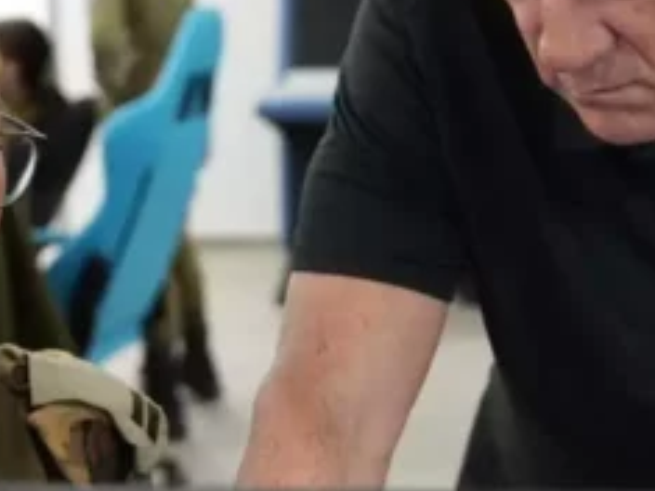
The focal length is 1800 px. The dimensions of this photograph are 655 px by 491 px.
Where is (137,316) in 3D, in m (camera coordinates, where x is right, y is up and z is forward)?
(-0.36, -0.13, 3.44)

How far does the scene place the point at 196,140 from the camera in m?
3.56

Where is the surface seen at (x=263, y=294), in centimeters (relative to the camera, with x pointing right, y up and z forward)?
(-22, -17, 631)

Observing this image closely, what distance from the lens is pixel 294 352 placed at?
1175mm

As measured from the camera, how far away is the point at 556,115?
1226 millimetres

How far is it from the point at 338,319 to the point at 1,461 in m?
0.26

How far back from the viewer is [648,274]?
122 centimetres

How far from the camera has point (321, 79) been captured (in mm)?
5534

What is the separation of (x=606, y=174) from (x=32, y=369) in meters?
0.43

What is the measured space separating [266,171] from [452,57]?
590 centimetres

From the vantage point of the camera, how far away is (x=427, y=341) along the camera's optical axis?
1216 millimetres

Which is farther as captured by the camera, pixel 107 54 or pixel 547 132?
pixel 107 54

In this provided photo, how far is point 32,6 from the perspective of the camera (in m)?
7.18

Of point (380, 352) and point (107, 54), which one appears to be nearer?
point (380, 352)

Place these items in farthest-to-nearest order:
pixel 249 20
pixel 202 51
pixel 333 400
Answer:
pixel 249 20, pixel 202 51, pixel 333 400

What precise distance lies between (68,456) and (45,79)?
2791 millimetres

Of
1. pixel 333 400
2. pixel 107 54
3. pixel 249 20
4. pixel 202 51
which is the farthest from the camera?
pixel 249 20

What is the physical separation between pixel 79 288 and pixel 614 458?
2021 millimetres

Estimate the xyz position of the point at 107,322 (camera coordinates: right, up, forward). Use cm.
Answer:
(-40, -14, 326)

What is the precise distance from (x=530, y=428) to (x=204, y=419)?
347 centimetres

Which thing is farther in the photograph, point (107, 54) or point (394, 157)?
point (107, 54)

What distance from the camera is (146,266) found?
10.9 feet

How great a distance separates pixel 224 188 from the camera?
717 centimetres
